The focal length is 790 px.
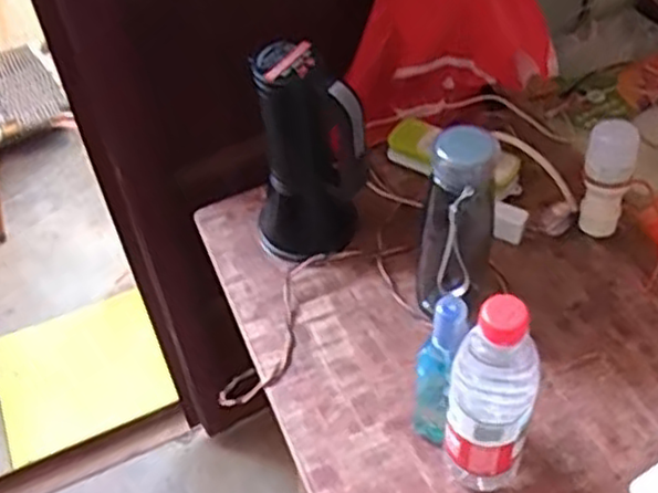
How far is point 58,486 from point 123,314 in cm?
42.2

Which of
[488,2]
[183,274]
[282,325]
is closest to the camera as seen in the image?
[282,325]

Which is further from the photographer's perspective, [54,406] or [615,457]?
[54,406]

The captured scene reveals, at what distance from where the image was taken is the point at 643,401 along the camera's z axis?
716 mm

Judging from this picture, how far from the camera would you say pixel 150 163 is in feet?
3.196

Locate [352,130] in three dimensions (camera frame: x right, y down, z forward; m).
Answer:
(0.021, -0.104, 0.712)

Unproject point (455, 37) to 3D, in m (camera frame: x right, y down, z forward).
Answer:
(0.149, -0.248, 0.937)

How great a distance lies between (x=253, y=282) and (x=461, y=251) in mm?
223

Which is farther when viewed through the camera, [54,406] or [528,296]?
[54,406]

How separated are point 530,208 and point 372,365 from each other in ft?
0.837

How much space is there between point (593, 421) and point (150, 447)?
93.4cm

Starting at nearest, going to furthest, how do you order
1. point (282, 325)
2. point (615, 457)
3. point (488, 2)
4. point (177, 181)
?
point (615, 457) → point (282, 325) → point (488, 2) → point (177, 181)

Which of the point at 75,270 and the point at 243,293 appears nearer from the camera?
the point at 243,293

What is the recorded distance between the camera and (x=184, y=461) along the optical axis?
1.405 metres

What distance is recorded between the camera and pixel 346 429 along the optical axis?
0.718 m

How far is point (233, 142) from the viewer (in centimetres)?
99.1

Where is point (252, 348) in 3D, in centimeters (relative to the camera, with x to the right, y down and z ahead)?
(-7.5, 10.1, 77.6)

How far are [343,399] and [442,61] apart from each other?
0.449 meters

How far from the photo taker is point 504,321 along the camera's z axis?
0.516 m

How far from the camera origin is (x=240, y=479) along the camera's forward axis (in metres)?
1.379

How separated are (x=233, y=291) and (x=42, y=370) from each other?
1.051m

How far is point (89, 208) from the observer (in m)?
2.009

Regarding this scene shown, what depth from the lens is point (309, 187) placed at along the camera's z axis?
2.660ft
